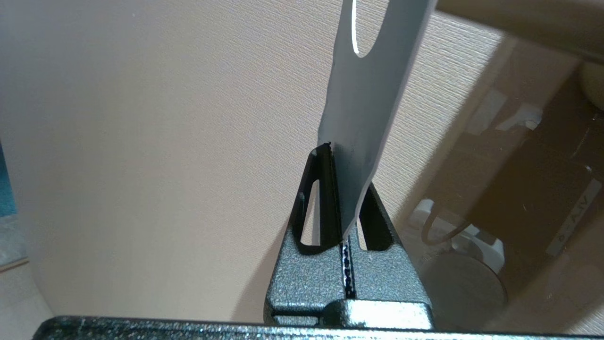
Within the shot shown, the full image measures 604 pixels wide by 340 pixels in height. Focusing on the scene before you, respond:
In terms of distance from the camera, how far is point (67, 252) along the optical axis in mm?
581

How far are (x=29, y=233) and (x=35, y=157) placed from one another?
0.366 metres

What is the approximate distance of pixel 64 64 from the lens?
369 millimetres

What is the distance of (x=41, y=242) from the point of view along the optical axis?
0.709 meters

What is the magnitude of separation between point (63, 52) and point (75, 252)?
369 mm

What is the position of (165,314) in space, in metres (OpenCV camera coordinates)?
(-0.168, 0.175, 0.363)

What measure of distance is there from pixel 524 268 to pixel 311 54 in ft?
0.439

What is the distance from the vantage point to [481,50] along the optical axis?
0.361 feet

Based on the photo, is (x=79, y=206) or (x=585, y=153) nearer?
(x=585, y=153)

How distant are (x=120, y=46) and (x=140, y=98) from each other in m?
0.052

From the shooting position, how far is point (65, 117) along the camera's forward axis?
41.1cm

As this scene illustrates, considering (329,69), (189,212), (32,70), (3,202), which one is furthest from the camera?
(3,202)

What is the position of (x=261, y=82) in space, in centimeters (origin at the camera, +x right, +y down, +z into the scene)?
(-2.6, -5.3, 18.5)

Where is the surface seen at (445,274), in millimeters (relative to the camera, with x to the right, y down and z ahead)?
(63, 47, 135)

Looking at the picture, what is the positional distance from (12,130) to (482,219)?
0.843 meters

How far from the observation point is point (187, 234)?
28.5cm

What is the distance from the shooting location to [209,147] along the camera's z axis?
0.761 feet

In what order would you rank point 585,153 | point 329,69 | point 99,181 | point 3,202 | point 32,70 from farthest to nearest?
point 3,202 → point 32,70 → point 99,181 → point 329,69 → point 585,153

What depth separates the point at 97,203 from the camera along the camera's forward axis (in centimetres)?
41.2

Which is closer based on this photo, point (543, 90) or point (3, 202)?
point (543, 90)

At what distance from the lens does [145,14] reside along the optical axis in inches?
9.41

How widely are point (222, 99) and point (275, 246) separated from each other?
0.109 m

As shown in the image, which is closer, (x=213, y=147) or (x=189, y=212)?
(x=213, y=147)
